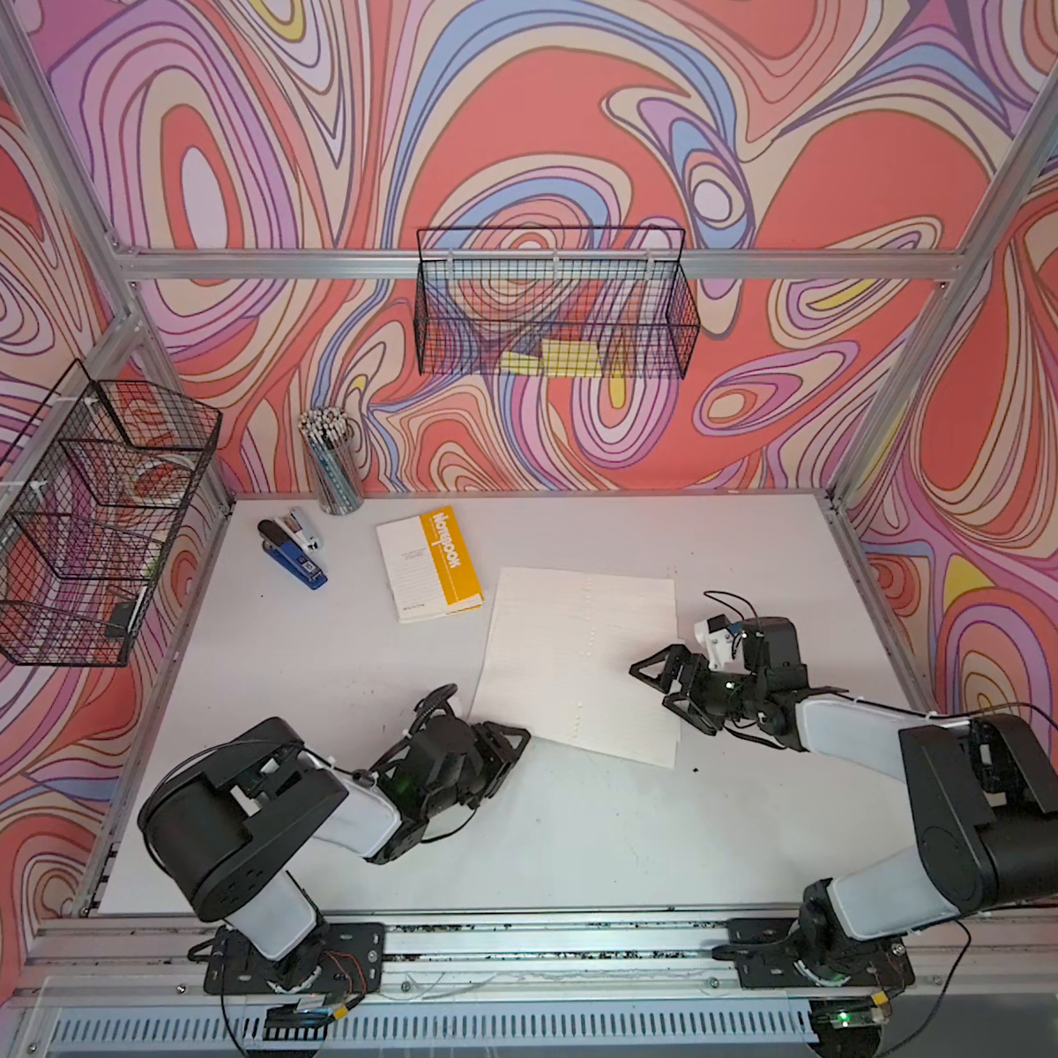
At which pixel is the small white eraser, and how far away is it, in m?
(294, 517), 1.156 m
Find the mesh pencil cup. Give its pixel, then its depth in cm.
(326, 430), 106.7 cm
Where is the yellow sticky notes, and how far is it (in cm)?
(553, 359), 83.7 cm
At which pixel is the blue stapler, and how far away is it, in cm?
(273, 539), 108.6 cm
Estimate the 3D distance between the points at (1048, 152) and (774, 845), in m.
0.924
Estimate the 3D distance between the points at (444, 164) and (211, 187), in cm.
30.8
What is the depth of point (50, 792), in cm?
79.8
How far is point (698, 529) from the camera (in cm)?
118.0
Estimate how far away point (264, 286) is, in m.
0.953
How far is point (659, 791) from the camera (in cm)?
87.8
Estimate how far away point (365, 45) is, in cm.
74.4
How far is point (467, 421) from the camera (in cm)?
114.3
